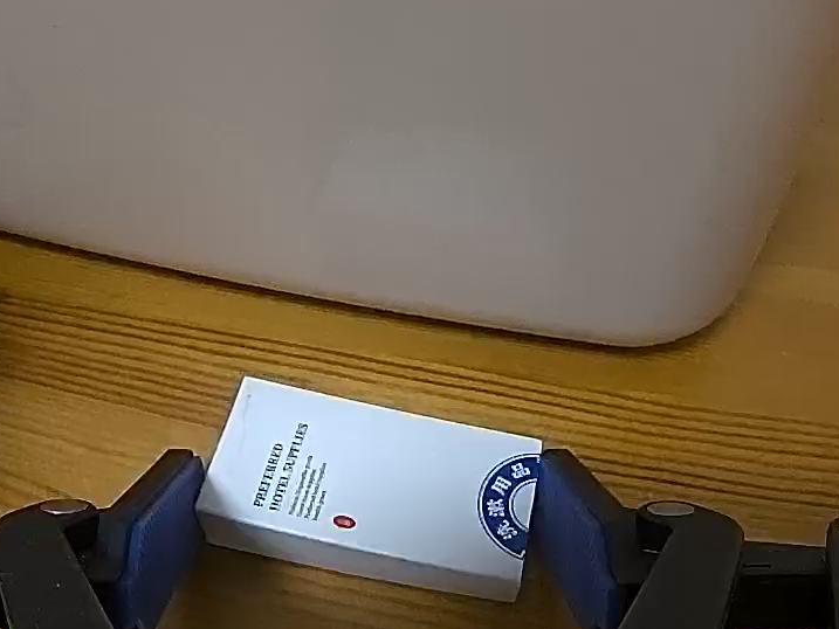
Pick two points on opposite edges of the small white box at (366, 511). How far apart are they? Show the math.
True size ≈ 2.9 cm
Endpoints: (353, 575), (389, 408)
Size in the image = √((389 − 353)² + (575 − 408)²) = 171 px
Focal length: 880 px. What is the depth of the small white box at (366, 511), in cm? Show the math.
Distance from the camera = focal length × true size / size in the image = 880 × 2.9 / 171 = 14.9 cm
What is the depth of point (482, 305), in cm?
18.1
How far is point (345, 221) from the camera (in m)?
0.170
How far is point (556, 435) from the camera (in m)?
0.179
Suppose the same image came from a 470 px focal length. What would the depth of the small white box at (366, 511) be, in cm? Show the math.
Distance from the camera = focal length × true size / size in the image = 470 × 2.9 / 171 = 8.0 cm
